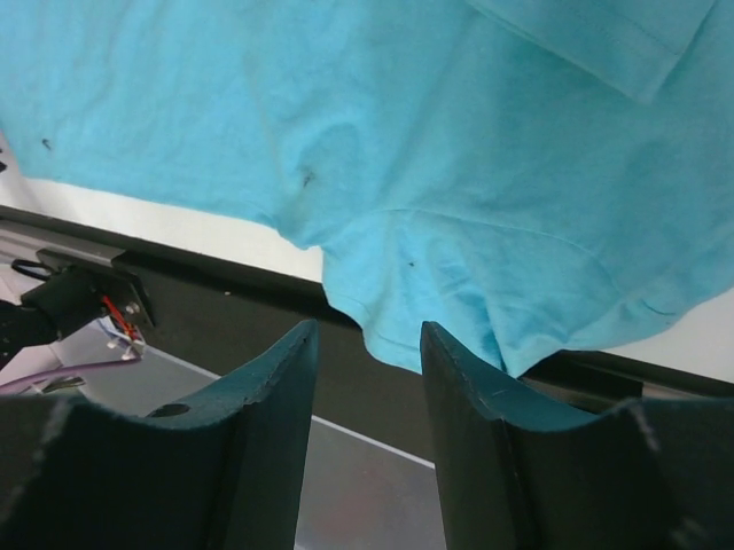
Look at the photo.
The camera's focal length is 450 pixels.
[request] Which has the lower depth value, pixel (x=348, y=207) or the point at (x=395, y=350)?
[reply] pixel (x=348, y=207)
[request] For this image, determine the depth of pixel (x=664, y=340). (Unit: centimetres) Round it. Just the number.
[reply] 21
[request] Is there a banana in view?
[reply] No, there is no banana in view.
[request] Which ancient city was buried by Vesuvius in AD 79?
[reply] Pompeii was buried by the eruption of Vesuvius in AD 79.
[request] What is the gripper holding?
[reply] The gripper isn't holding anything; its fingers are open.
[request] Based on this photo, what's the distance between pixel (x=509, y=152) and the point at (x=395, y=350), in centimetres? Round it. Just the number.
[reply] 16
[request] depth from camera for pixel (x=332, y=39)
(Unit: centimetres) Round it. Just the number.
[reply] 21
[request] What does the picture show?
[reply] A rumpled turquoise cloth lies on a white surface and hangs over its dark edge, with two black gripper fingers in the foreground and some wiring at the left.
